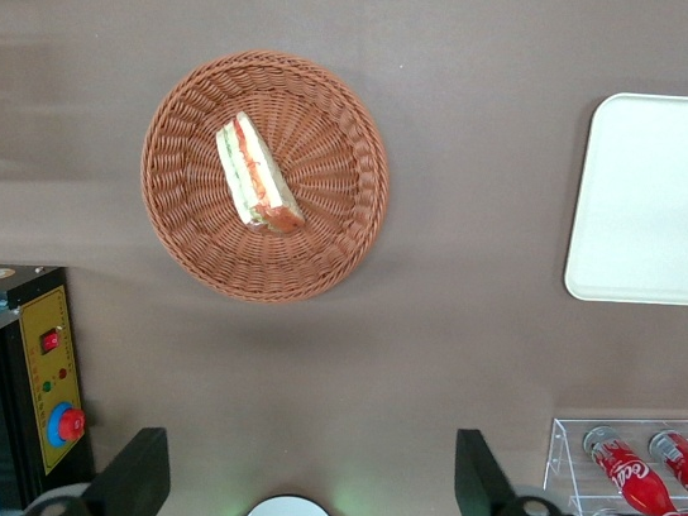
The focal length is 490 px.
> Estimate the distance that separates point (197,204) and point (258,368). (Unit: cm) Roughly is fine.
The distance is about 24 centimeters.
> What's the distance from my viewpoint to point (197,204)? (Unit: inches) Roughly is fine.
It's 25 inches away.
